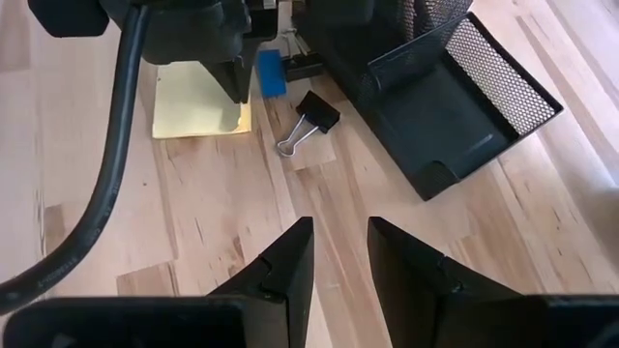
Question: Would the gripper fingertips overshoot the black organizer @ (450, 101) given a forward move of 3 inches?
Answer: No

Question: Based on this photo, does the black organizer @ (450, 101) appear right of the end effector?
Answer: Yes

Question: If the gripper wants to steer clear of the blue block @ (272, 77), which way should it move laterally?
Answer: Right

